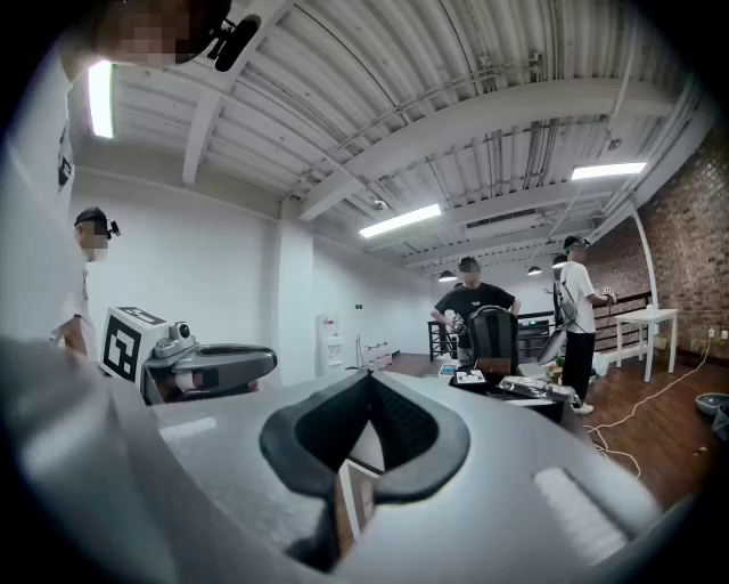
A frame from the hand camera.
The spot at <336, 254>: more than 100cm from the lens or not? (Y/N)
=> Y.
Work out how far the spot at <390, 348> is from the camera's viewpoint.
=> 4.170m.
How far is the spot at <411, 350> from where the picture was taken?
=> 4.974m.
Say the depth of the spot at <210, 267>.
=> 1.610m.
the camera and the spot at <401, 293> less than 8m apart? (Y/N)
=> Y.
